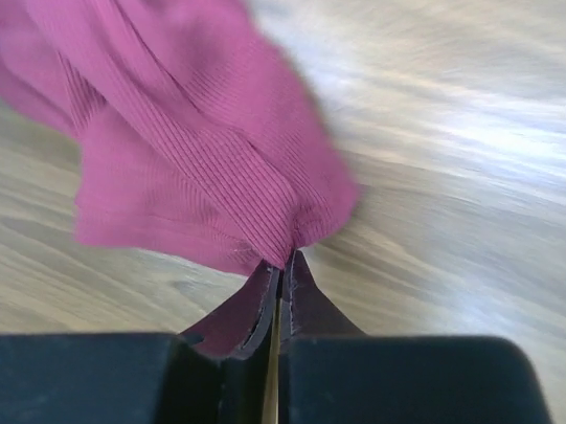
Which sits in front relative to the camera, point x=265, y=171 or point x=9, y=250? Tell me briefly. Should be point x=265, y=171.
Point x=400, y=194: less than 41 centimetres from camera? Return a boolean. true
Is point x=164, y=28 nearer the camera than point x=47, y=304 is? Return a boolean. true
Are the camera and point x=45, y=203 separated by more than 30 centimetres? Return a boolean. false
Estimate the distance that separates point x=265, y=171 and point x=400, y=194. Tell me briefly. The distance is about 5.7 centimetres.
